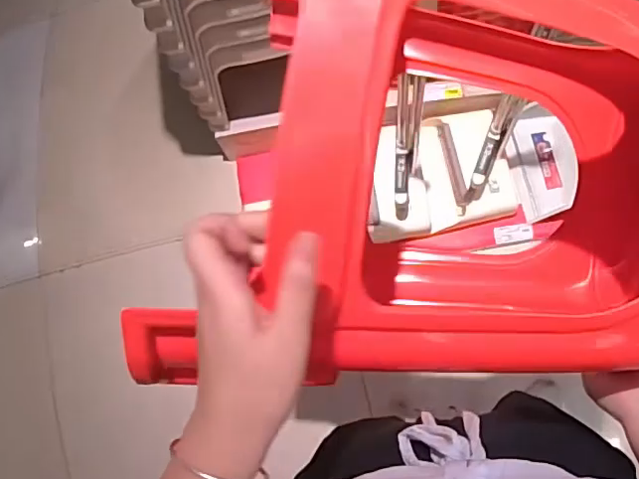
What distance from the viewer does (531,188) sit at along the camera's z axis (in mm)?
1412

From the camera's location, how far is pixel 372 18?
1.126 ft

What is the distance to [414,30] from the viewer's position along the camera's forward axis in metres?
0.63

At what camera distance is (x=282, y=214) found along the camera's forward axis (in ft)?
1.14

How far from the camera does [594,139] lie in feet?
2.08

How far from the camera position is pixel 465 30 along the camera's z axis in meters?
0.61

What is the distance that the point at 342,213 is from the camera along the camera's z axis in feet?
1.16

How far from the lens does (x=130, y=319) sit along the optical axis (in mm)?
374

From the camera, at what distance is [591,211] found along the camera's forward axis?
636 mm
